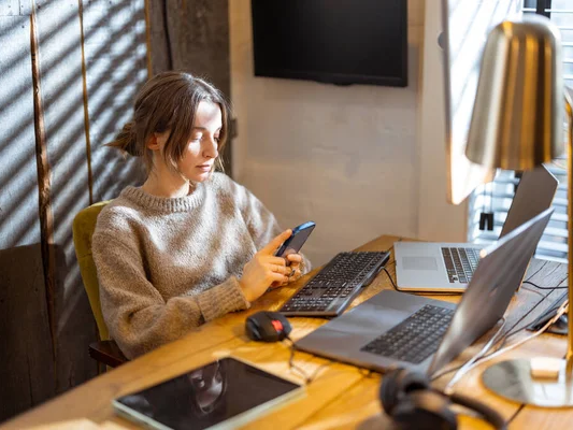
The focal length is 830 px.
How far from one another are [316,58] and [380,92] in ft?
0.79

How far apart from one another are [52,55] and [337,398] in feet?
4.32

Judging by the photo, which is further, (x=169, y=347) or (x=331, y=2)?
(x=331, y=2)

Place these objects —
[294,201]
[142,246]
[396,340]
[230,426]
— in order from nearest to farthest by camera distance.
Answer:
[230,426] → [396,340] → [142,246] → [294,201]

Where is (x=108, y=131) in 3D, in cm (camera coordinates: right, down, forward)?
(-52, -24, 245)

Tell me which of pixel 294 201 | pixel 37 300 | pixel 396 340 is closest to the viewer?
pixel 396 340

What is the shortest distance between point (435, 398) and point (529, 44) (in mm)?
532

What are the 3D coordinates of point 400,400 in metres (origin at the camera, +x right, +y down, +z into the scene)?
(0.15, 0.24, 1.10)

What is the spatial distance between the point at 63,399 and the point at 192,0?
1.63 m

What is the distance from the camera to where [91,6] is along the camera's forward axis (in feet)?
7.70

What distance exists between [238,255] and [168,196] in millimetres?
246

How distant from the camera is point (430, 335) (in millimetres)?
1618

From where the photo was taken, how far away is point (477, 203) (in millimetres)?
2666

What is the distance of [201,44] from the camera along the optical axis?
275 cm

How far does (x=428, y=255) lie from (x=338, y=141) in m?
0.79

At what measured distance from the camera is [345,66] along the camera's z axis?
2.68 m

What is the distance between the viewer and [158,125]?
6.47 ft

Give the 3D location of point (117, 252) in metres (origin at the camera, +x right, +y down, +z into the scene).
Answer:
(-0.37, 0.08, 1.85)

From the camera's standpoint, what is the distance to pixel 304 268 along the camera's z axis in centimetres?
220

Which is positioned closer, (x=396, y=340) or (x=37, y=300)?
(x=396, y=340)

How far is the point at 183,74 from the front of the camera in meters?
2.04

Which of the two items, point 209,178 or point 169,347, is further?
point 209,178

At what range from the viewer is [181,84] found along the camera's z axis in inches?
78.1
